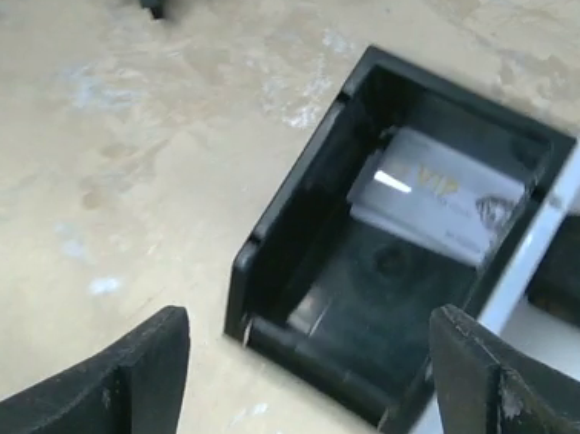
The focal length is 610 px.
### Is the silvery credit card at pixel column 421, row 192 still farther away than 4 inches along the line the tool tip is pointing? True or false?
true

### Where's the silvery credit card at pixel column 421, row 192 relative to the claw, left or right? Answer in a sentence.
Pretty sure it's right.

